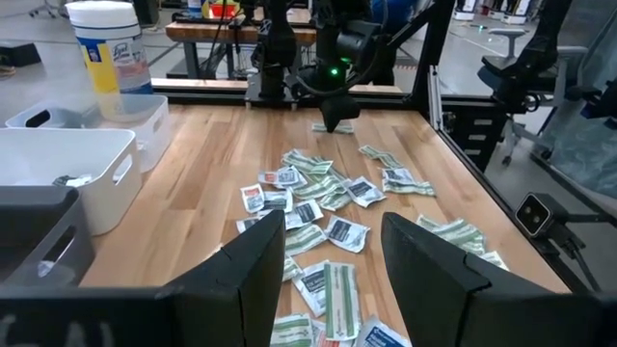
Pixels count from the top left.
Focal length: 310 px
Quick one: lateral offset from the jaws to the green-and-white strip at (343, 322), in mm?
Right: 22 millimeters.
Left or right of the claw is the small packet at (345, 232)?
Right.
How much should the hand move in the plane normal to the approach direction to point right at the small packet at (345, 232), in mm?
Right: 35 millimeters, down: 151 millimeters.
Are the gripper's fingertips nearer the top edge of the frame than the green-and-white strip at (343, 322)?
Yes.
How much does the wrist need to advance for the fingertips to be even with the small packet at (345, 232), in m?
0.259 meters.
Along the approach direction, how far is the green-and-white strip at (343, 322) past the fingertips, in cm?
13.8 centimeters.
